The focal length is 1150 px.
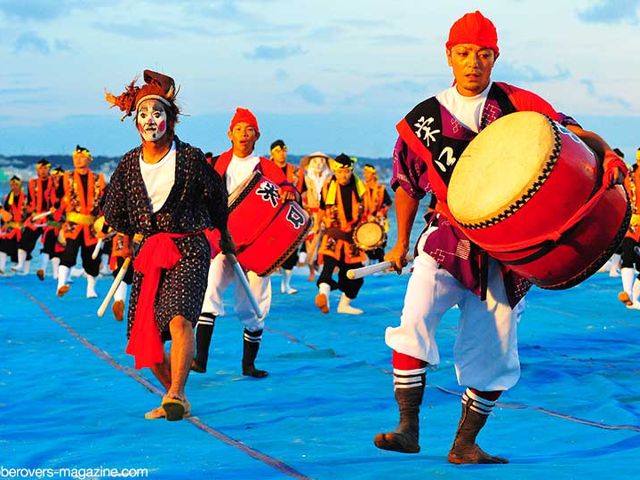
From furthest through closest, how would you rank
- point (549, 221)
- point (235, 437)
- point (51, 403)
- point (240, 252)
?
1. point (240, 252)
2. point (51, 403)
3. point (235, 437)
4. point (549, 221)

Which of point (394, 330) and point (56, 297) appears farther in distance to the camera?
point (56, 297)

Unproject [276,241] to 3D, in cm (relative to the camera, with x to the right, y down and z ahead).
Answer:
(-30, 1, 771)

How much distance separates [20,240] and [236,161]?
11.4 m

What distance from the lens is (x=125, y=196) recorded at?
20.1 feet

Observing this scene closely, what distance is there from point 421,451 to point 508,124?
1.64 meters

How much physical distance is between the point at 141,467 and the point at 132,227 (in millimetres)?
1831

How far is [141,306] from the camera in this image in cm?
606

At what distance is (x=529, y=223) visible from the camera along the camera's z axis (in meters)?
4.10

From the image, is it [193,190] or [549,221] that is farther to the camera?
[193,190]

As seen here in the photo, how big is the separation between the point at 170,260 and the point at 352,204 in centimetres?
660

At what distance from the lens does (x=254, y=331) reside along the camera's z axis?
784cm

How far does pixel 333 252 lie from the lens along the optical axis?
40.9 feet

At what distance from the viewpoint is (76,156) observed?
13699mm

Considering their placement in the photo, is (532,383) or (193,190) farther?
(532,383)

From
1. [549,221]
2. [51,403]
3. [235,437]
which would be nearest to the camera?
[549,221]

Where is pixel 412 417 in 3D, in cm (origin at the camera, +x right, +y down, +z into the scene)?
(39, 74, 476)

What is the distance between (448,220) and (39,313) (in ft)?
26.3

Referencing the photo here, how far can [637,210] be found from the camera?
41.3 feet

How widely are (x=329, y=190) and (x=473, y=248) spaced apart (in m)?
7.88

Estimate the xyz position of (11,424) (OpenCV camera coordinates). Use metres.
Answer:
(-1.60, 0.95, 5.95)

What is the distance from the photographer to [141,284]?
614 centimetres

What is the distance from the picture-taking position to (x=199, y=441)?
5345 mm
